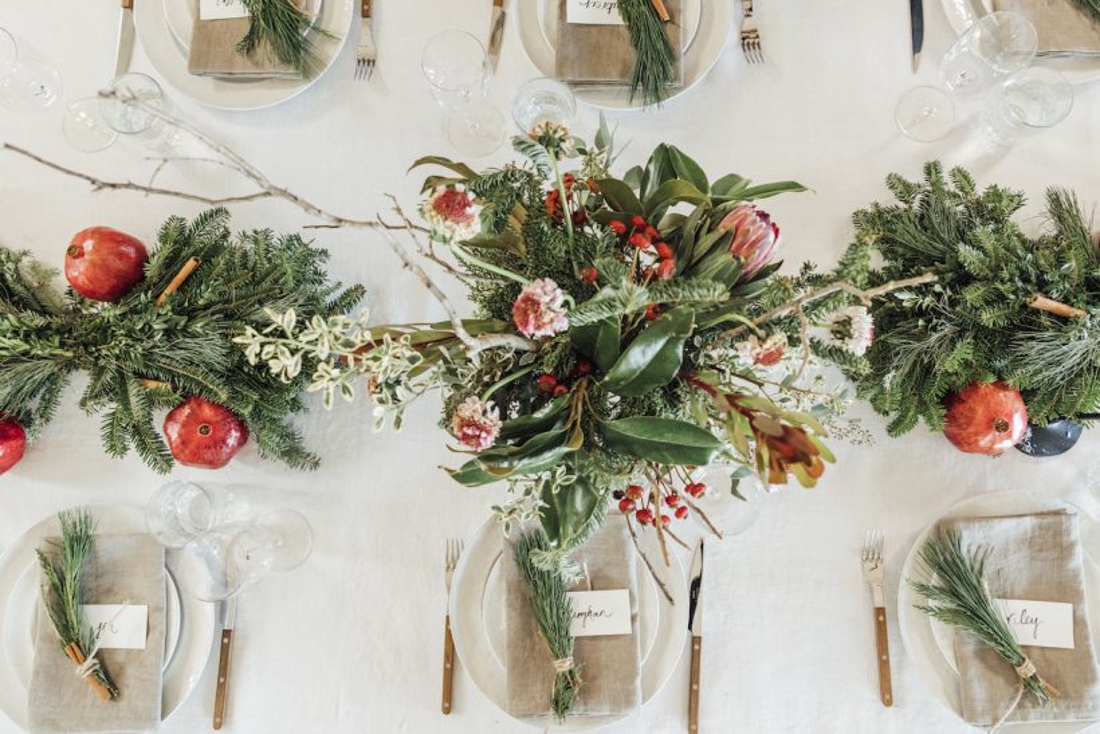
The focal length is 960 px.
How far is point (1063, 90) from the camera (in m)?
1.065
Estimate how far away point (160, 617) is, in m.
1.050
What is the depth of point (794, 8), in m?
1.139
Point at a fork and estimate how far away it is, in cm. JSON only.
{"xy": [880, 611], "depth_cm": 105.8}
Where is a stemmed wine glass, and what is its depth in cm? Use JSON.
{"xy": [967, 73], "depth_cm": 108.9}
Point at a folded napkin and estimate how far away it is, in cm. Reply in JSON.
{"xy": [588, 651], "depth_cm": 102.9}
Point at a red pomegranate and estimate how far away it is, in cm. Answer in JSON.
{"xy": [204, 434], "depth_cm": 100.2}
